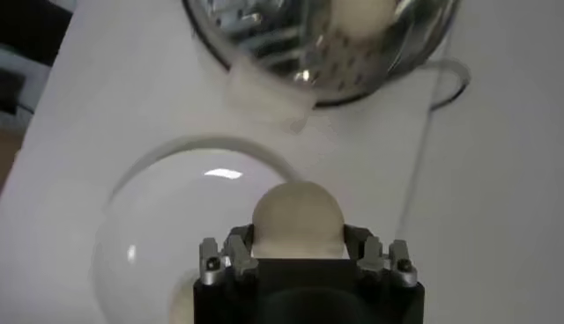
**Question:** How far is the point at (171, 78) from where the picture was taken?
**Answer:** The point at (171, 78) sits about 42 centimetres away.

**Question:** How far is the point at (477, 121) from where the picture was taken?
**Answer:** The point at (477, 121) sits about 54 centimetres away.

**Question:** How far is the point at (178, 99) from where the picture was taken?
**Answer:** The point at (178, 99) sits about 43 centimetres away.

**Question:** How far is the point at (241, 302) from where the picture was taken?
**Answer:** The point at (241, 302) sits about 13 centimetres away.

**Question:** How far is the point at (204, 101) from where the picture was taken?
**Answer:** The point at (204, 101) sits about 43 centimetres away.

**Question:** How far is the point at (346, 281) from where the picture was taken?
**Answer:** The point at (346, 281) sits about 15 centimetres away.

